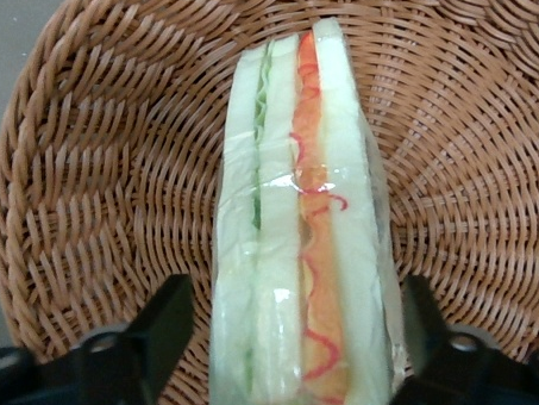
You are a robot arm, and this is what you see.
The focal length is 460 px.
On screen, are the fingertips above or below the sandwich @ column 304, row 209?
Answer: below
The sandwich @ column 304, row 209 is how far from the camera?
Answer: 13.9 cm
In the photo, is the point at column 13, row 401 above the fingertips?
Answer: no
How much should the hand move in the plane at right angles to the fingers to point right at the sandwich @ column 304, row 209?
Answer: 0.3 cm to the right, 3.6 cm up
